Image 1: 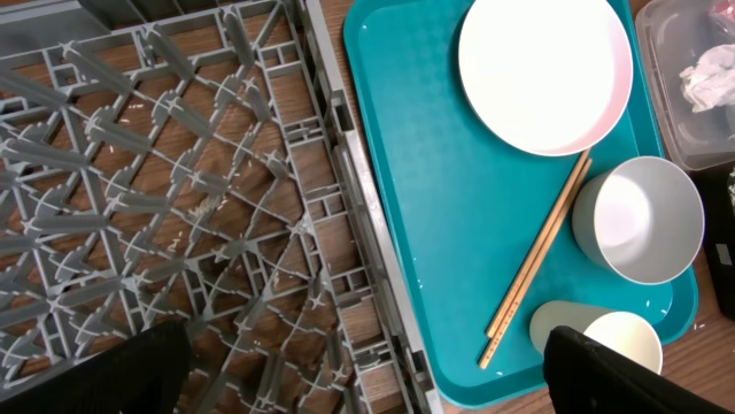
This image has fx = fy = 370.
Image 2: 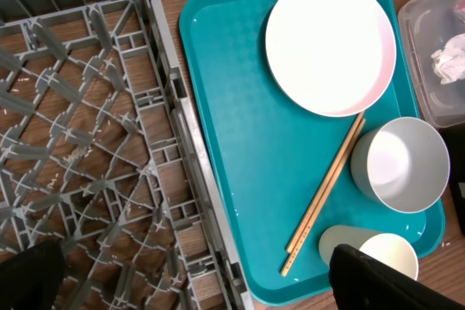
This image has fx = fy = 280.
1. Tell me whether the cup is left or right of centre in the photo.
Right
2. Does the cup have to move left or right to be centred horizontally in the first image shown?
Left
